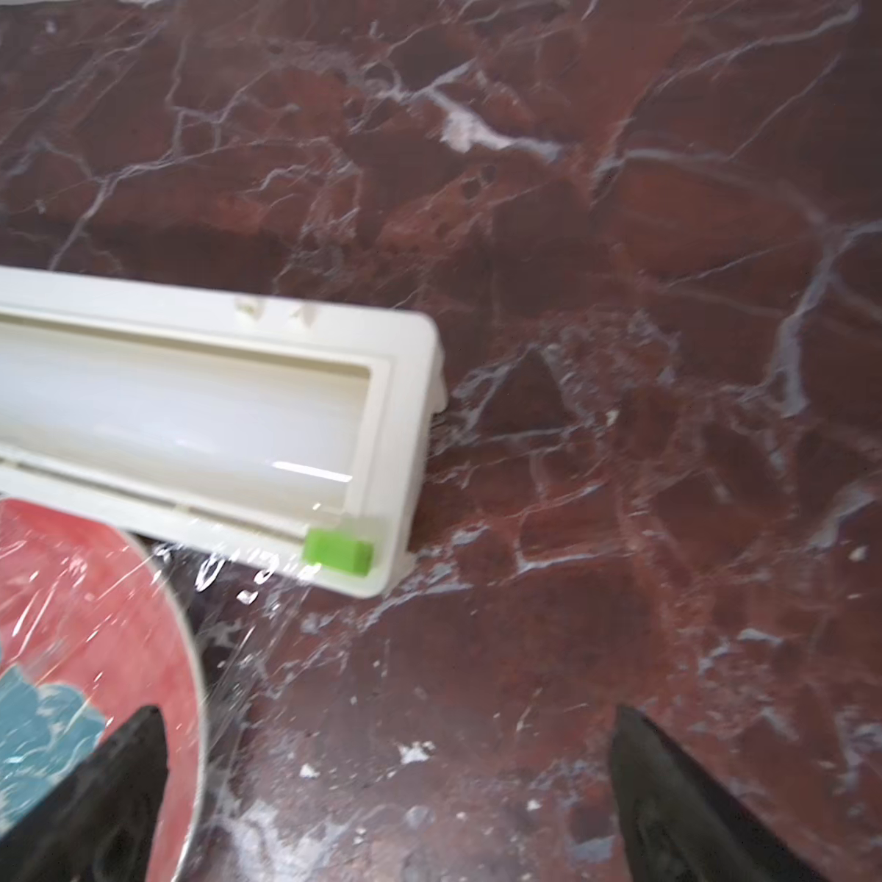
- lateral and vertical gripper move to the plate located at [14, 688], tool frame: left 193 mm, down 132 mm
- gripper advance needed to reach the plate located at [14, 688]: 113 mm
